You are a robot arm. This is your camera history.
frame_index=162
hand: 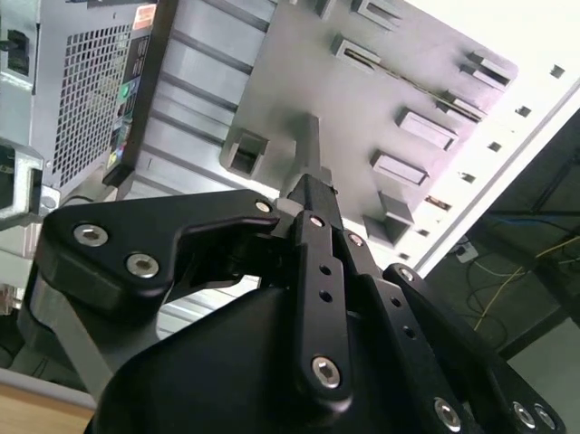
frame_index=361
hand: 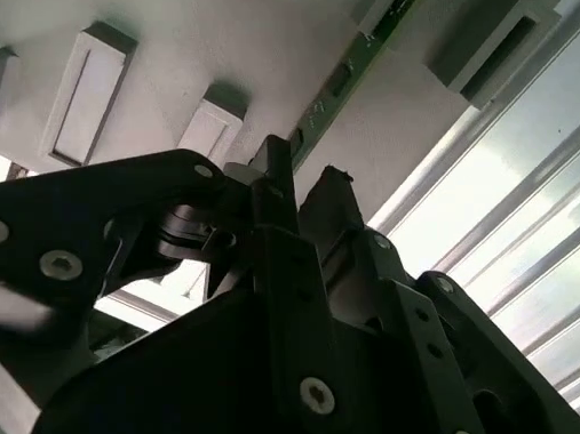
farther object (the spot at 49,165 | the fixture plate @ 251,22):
spot at 49,165
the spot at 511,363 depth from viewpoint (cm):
10.1
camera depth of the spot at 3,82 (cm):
16.9
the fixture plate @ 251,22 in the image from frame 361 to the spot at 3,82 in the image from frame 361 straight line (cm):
10.0
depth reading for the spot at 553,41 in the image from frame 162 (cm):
30.8
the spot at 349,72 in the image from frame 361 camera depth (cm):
15.7
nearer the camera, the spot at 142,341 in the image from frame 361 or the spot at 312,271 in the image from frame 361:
spot at 142,341 in the image from frame 361
